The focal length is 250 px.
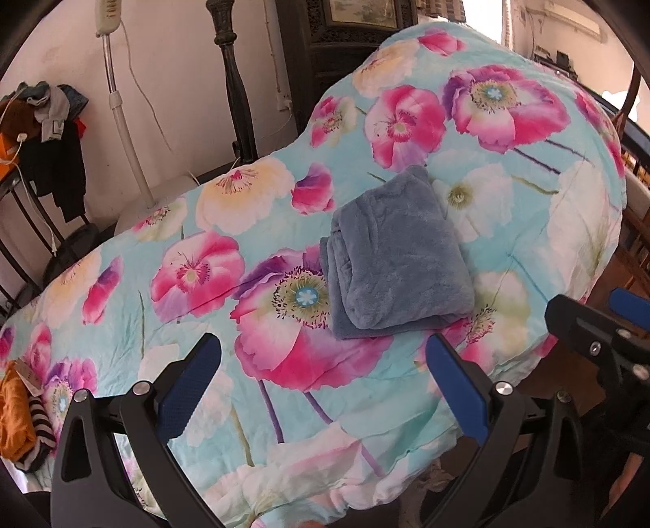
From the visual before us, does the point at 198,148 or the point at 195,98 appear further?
the point at 198,148

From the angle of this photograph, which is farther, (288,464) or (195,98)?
(195,98)

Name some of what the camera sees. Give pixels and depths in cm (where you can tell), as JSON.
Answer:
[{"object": "folded blue garment", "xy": [400, 262], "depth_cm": 28.5}, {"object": "bed", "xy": [284, 459], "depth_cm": 19.0}, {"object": "fan stand", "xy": [122, 122]}]

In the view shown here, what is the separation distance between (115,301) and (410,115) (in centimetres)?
69.0

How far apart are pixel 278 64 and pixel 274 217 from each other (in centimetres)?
78.1

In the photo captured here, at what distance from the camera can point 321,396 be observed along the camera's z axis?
26.4cm

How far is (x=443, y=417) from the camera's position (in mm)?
174

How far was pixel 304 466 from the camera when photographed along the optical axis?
0.542 ft

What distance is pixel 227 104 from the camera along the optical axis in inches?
30.24

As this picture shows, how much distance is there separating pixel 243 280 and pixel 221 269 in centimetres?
5.4

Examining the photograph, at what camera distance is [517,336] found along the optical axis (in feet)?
0.628

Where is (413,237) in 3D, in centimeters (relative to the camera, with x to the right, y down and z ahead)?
(11.5, -3.7, 30.0)

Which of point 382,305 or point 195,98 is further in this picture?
point 195,98

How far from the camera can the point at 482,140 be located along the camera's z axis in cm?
30.7

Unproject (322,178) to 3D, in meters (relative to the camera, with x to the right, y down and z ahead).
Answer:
(0.000, -0.196, 0.534)

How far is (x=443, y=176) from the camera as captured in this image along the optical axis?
1.209 ft

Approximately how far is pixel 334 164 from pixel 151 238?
44.8 centimetres

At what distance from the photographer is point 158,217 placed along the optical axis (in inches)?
19.22
